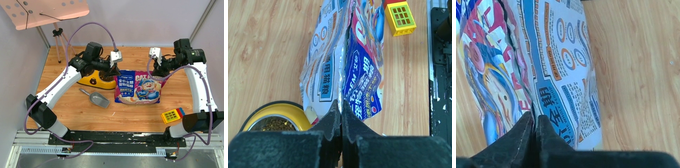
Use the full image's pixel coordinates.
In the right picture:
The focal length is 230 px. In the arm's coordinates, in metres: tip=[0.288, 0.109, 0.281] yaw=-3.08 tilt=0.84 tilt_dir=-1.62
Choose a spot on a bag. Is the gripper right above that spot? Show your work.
Bag: pixel (534, 66)
Where the gripper would land: (525, 94)
Error right in the picture: about 0.002 m
Error up in the picture: about 0.035 m
Picture right, in the arm's axes = (cos(yaw), sin(yaw)) = (cos(-3.08), sin(-3.08)) = (-0.998, -0.062)
Picture up, in the arm's axes = (-sin(yaw), cos(yaw)) = (0.062, -0.998)
Move = error right * picture right + error up * picture up = 0.002 * (-0.998, -0.062) + 0.035 * (0.062, -0.998) = (0.000, -0.035) m
Target = tip + move = (0.288, 0.109) + (0.000, -0.035) = (0.288, 0.074) m
Length of the move = sqrt(0.000^2 + (-0.035)^2) = 0.035 m
Lined up (within 0.02 m)? 0.035 >= 0.02, so no
